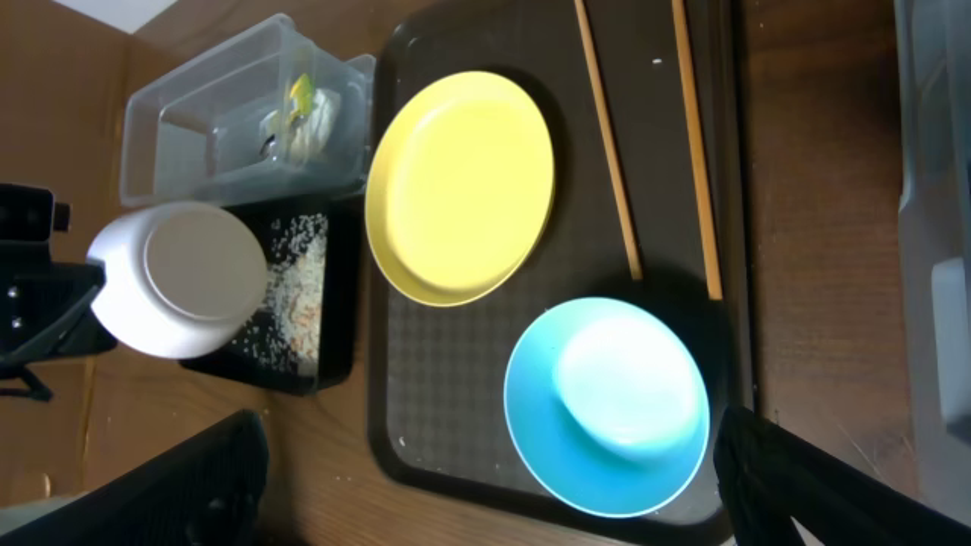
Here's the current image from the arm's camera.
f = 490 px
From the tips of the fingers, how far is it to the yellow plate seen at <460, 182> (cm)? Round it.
I'd put it at 32 cm.
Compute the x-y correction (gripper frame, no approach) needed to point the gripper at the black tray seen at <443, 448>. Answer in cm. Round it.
Move the gripper 3 cm left and 22 cm down.
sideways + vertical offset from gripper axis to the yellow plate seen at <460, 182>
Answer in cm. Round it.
You'd move 2 cm left and 3 cm down.
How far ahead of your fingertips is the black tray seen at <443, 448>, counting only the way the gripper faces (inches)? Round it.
The black tray seen at <443, 448>: 9 in.
